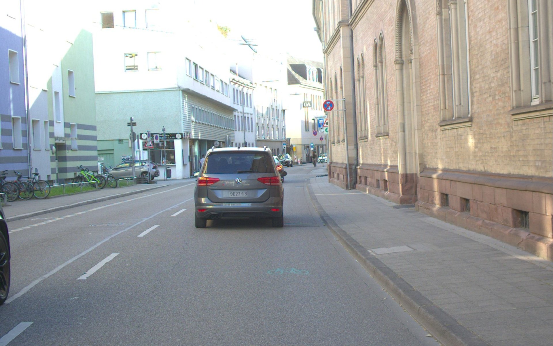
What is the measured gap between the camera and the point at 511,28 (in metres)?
13.4

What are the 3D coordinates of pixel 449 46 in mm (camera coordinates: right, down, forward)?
(3227, -2258, 18254)

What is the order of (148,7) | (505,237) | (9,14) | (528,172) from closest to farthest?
(528,172) → (505,237) → (9,14) → (148,7)

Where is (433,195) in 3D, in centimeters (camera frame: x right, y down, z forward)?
(325, 54, 2018)

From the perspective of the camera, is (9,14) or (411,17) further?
(9,14)

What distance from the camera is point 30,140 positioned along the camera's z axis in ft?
138

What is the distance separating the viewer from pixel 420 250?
44.6ft

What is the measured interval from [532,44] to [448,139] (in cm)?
594

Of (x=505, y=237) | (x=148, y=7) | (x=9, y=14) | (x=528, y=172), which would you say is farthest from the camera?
(x=148, y=7)

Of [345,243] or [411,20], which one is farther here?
[411,20]

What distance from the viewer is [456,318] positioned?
8328mm

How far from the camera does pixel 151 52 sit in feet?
230

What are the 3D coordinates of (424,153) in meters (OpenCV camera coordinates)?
(3.57, -0.37, 23.51)

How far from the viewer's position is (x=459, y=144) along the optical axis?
17.5 meters

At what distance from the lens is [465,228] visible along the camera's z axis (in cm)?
1642

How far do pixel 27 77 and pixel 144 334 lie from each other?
35.4 m

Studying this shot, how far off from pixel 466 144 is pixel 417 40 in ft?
23.1

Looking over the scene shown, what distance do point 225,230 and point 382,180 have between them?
1192 cm

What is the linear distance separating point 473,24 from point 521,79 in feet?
13.3

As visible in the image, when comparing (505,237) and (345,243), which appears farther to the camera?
(345,243)

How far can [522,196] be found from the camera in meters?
12.9

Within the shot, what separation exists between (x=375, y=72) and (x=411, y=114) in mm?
7707

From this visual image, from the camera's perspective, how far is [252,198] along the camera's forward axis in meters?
18.6
